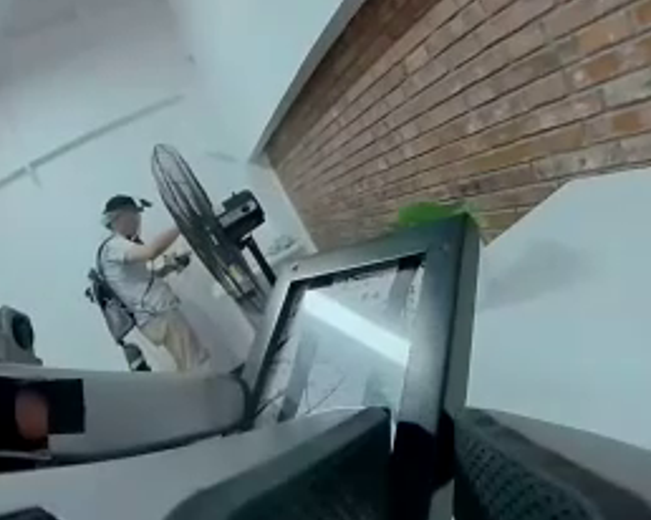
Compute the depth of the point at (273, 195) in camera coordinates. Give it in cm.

312.5 cm

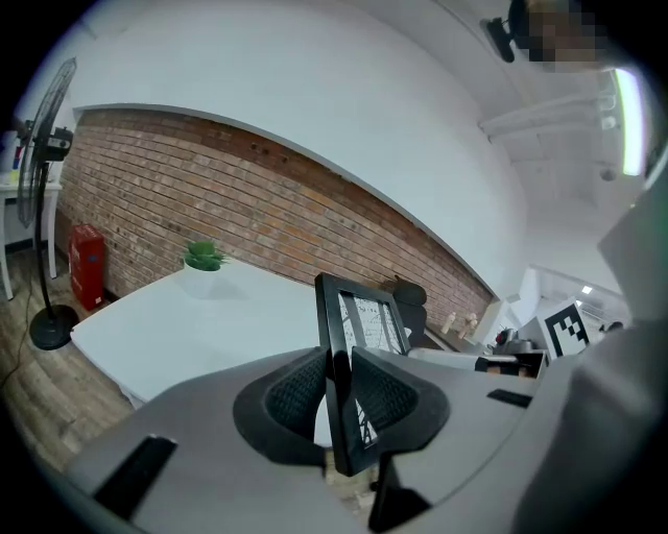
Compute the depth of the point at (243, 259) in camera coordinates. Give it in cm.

83.0 cm

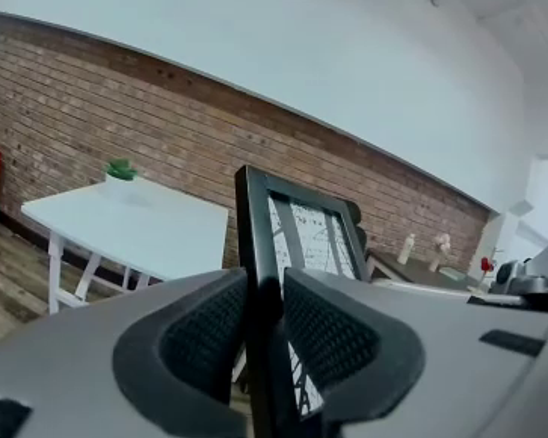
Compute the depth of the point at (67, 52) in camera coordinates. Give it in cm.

84.5 cm

